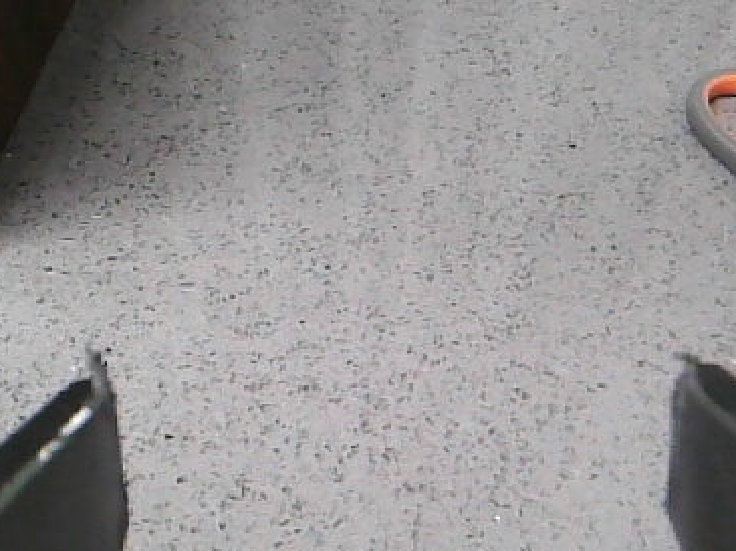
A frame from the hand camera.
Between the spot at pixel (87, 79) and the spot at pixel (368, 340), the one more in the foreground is the spot at pixel (368, 340).
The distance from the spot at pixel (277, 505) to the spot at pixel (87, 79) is 19 centimeters.
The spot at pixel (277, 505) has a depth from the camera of 29 centimeters.
